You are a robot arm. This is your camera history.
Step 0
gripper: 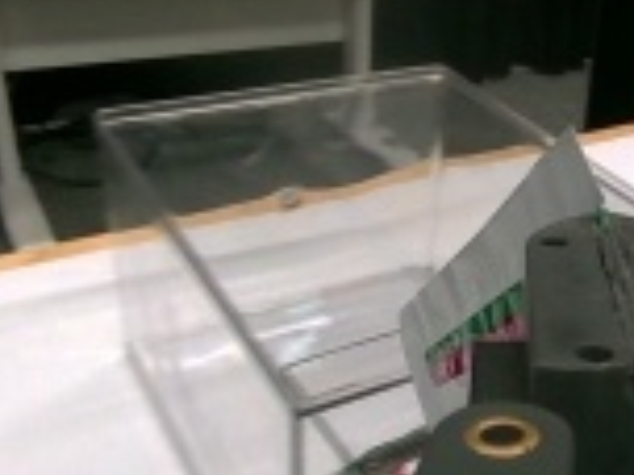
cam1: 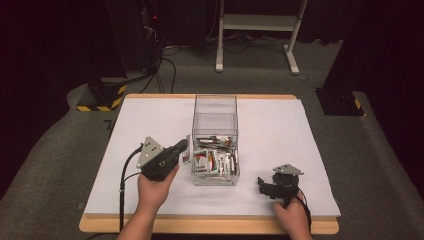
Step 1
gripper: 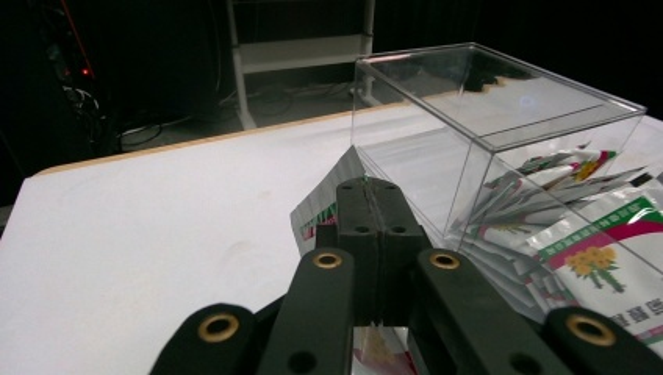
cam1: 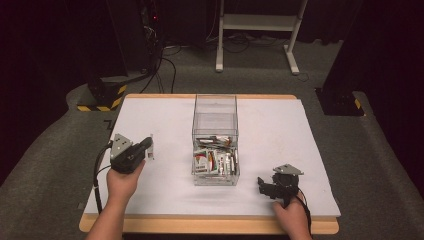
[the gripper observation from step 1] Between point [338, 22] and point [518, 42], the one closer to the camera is point [518, 42].
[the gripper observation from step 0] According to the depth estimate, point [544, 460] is 0.07m from the camera.
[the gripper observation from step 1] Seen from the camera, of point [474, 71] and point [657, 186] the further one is point [474, 71].
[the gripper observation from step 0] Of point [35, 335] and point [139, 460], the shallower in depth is point [139, 460].
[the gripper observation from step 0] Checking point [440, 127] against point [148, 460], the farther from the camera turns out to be point [440, 127].
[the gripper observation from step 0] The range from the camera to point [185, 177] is 0.38m.
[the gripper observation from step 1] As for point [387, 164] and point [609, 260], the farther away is point [387, 164].
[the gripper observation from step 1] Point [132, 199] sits 0.33m from the camera.
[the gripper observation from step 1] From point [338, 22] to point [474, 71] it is 1.67m.
